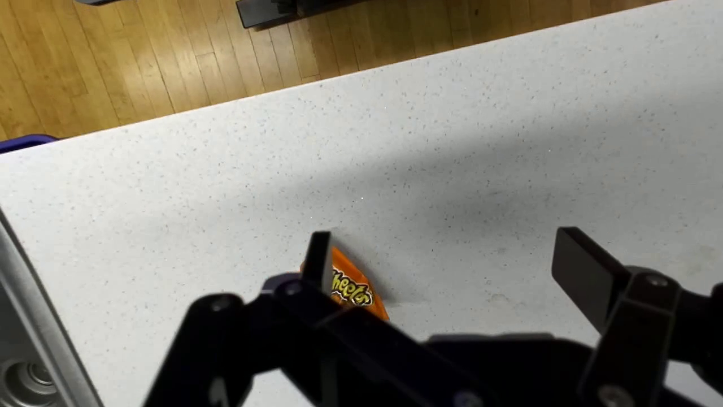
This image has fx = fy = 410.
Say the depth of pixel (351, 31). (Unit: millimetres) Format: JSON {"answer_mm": 1226}
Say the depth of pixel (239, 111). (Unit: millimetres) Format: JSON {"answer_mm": 431}
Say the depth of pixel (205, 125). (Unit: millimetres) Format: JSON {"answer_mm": 434}
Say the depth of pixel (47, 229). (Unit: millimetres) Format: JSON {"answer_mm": 464}
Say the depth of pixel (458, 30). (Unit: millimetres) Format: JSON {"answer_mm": 1224}
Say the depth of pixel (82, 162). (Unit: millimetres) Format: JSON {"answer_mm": 443}
